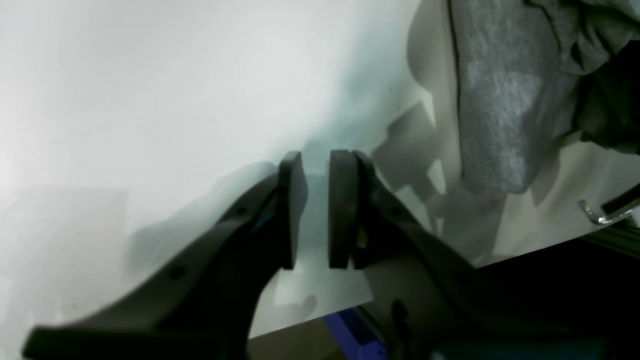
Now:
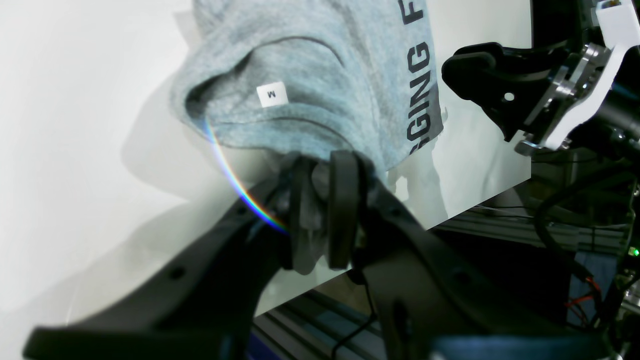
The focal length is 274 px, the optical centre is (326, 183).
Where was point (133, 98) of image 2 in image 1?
[293, 49]
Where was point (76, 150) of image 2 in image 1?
[238, 104]
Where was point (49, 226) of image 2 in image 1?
[210, 181]
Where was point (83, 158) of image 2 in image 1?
[243, 114]
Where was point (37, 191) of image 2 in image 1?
[203, 145]
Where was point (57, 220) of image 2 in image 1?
[217, 177]
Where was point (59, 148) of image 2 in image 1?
[224, 102]
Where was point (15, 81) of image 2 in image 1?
[189, 25]
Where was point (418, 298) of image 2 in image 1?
on the gripper
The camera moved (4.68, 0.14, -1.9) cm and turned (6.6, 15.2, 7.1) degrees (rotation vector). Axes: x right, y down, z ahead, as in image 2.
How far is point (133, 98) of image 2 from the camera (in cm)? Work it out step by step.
Same point in image 1: (293, 49)
Lens distortion: small
Without the rotation = (293, 49) rotated by (-6.6, -15.2, -7.1) degrees = (203, 87)
Parallax in x = 203 - 133 = 70 px
Pixels from centre = 203 - 326 = -123 px
Depth = (focal length · move right - pixels from centre · move ahead) / parallax = (274 · 4.68 - (-123) · (-1.9)) / 70 = (1282.32 - 233.7) / 70 = 1048.62 / 70 = 15.0 cm
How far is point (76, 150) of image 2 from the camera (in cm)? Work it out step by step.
Same point in image 1: (238, 104)
Lens distortion: small
Without the rotation = (238, 104) rotated by (-6.6, -15.2, -7.1) degrees = (143, 146)
Parallax in x = 143 - 76 = 67 px
Pixels from centre = 143 - 326 = -183 px
Depth = (focal length · move right - pixels from centre · move ahead) / parallax = (274 · 4.68 - (-183) · (-1.9)) / 67 = (1282.32 - 347.7) / 67 = 934.62 / 67 = 13.9 cm
